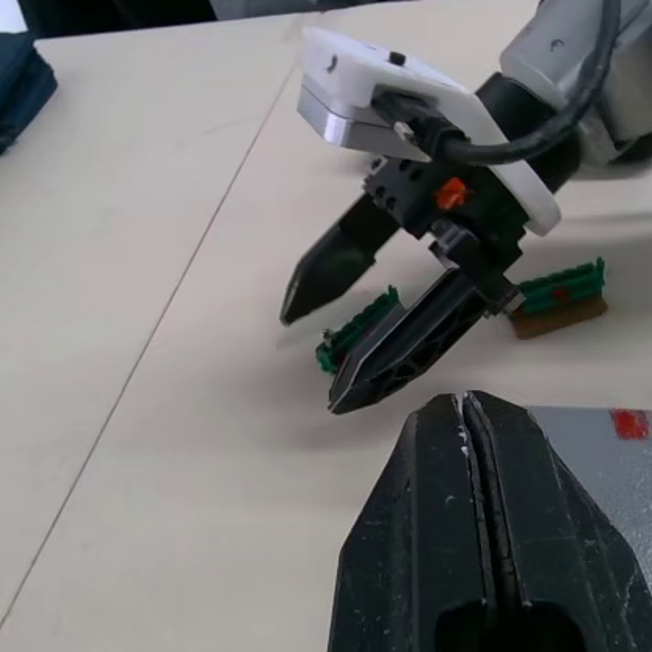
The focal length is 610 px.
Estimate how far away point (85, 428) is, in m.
0.293
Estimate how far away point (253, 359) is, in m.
0.301
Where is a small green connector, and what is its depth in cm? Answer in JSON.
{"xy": [326, 358], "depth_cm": 27.2}
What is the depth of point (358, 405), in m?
0.241
